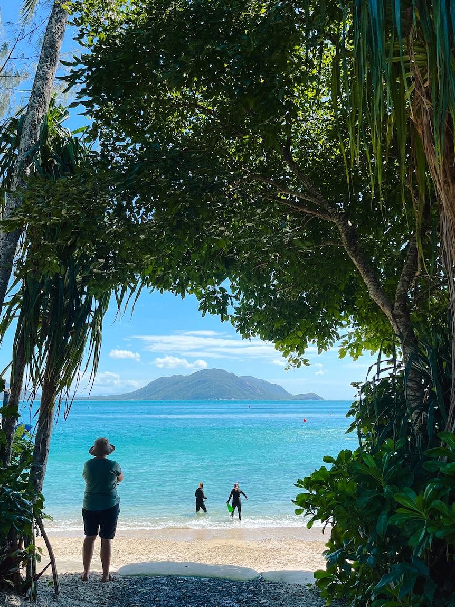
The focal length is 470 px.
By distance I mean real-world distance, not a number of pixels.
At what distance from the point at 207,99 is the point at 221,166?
0.89 m

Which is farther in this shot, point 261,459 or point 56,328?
point 261,459

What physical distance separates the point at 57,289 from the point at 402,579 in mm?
3070

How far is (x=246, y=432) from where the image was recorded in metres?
50.6

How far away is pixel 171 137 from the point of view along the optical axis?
4.38 m

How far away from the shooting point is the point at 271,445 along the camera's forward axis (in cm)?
3840

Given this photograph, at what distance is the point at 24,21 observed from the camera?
17.7 feet

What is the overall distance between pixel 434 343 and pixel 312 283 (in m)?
2.04

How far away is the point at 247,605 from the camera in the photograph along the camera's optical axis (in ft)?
12.5

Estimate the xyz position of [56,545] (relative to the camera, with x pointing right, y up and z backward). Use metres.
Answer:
(-2.99, -4.23, -8.18)

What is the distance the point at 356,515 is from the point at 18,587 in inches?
102

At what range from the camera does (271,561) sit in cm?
693

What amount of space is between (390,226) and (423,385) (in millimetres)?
2325

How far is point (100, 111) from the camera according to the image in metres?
3.93

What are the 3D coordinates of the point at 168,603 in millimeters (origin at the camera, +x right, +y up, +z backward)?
(-488, -2461, -3847)

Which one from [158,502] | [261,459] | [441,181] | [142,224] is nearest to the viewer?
[441,181]

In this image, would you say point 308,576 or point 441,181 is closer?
point 441,181

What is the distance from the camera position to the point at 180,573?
190 inches

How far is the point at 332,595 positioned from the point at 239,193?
319 centimetres

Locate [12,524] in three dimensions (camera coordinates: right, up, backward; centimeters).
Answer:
(-132, -135, -287)

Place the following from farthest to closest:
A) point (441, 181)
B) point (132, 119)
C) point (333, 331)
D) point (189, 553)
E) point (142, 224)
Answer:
point (189, 553) > point (333, 331) > point (132, 119) > point (142, 224) > point (441, 181)

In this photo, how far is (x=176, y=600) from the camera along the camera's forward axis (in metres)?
3.94
